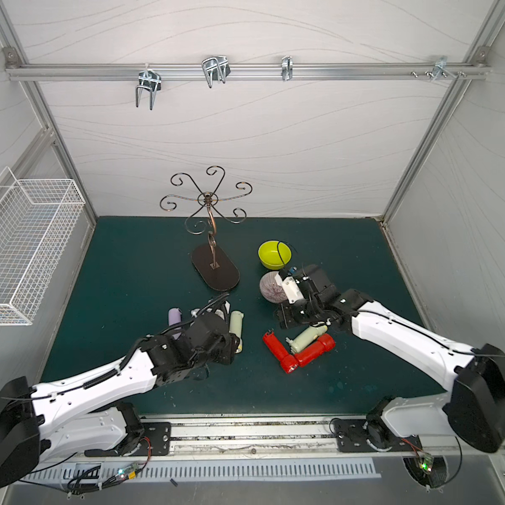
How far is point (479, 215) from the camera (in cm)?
81.4
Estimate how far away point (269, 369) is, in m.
0.861
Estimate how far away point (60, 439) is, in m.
0.492
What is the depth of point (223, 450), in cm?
73.8
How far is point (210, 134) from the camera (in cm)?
97.7
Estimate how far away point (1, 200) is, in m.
0.724
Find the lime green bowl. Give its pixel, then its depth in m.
(271, 253), 1.097 m
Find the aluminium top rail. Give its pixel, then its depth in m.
(13, 72), 0.784 m
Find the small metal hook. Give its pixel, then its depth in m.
(287, 71), 0.793 m
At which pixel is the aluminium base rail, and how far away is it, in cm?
(348, 435), 74.9 cm
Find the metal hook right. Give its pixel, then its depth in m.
(440, 67), 0.779 m
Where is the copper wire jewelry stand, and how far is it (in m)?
(207, 198), 0.842 m
